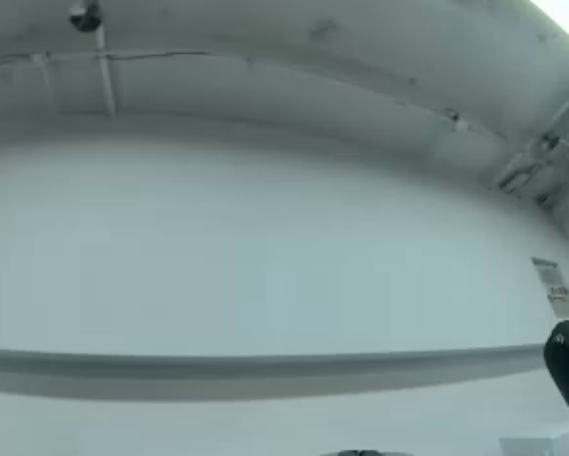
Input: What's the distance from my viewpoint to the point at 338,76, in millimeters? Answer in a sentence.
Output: Looking through the camera, the point at 338,76 is about 1964 mm away.
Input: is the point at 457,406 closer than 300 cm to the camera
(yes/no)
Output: Yes
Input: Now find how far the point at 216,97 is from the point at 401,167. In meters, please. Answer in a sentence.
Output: The point at 401,167 and the point at 216,97 are 1.464 m apart.
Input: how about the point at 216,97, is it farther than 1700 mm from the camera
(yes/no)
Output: Yes
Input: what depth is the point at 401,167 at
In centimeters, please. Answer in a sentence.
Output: The camera sees the point at 401,167 at a depth of 226.6 cm.
